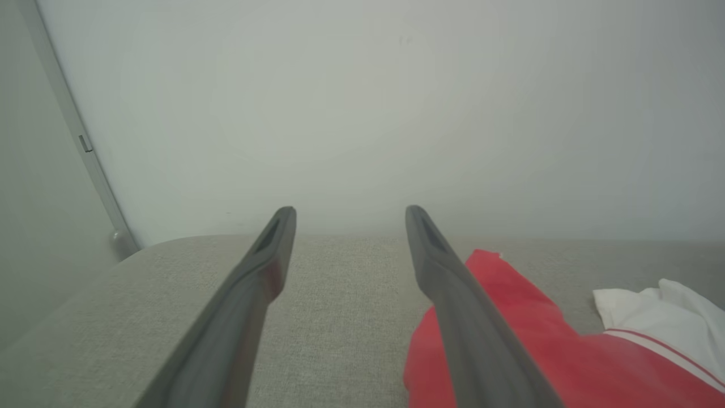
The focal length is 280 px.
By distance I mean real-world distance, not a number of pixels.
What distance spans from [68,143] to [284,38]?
48.5cm

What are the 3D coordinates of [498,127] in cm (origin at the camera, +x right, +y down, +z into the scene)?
(23.5, -11.5, 47.5)

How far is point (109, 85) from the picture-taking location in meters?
0.508

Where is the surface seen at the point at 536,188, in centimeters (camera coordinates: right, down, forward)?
(32.6, -1.0, 51.4)

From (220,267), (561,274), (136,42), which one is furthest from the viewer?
(136,42)

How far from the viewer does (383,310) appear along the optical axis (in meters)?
0.253

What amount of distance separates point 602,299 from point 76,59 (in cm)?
86.9

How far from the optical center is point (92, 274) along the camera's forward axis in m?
0.576

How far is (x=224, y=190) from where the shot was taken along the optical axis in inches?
23.01

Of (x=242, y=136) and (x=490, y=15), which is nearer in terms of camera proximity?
(x=490, y=15)

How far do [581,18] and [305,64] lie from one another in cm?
43.0

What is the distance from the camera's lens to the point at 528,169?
19.69 inches

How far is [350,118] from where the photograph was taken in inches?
19.41

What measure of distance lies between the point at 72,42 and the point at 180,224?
40.3 cm

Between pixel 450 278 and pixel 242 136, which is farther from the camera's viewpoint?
pixel 242 136

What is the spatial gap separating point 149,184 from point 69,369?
0.481 m

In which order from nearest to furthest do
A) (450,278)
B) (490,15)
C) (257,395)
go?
(450,278)
(257,395)
(490,15)

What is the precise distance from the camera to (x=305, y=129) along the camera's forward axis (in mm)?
510

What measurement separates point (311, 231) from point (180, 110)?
1.130 feet

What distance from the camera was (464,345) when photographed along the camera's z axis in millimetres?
59

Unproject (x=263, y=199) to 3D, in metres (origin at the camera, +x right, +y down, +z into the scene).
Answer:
(-0.206, 0.010, 0.583)

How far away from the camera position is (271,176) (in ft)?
1.832

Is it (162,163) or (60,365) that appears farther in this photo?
(162,163)
